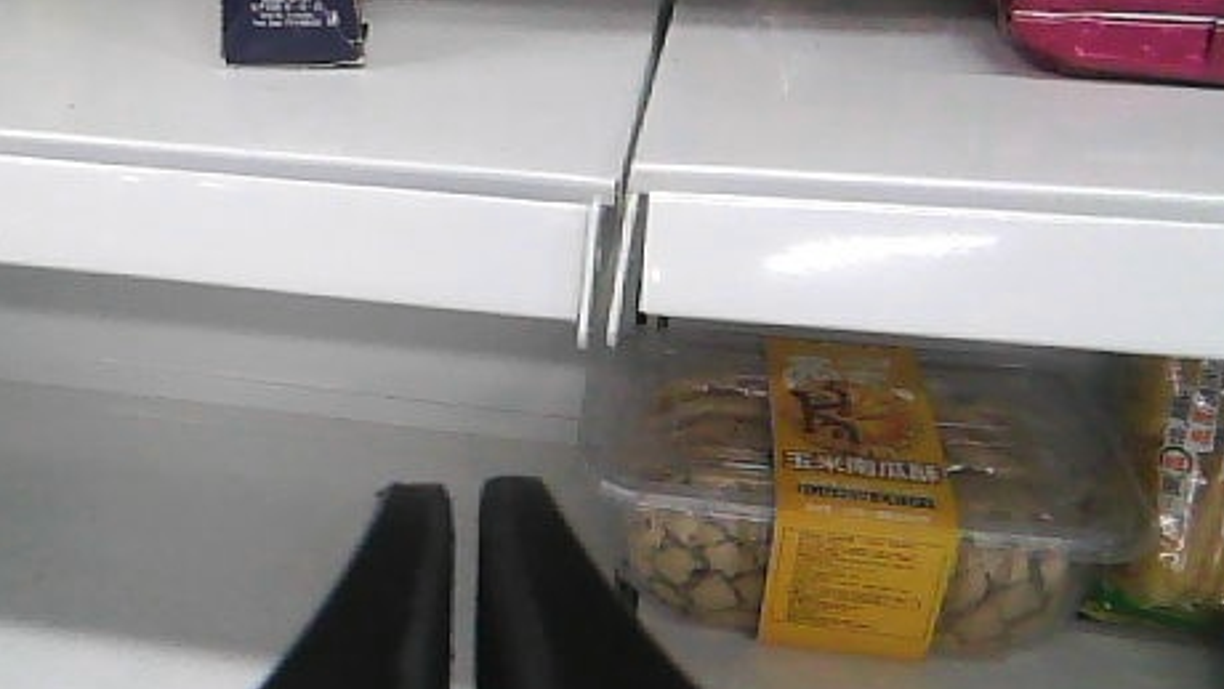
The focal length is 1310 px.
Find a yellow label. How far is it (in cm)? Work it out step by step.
Pixel: (868, 520)
Edge pixels: (777, 498), (953, 501)
Size in the image = √((953 - 777)² + (501 - 498)²) = 176 px
True size ≈ 7.1 cm
Depth = focal length × true size / size in the image = 1310 × 7.1 / 176 = 52.8 cm
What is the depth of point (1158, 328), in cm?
27.6
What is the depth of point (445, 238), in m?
0.321
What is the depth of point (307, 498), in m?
0.713
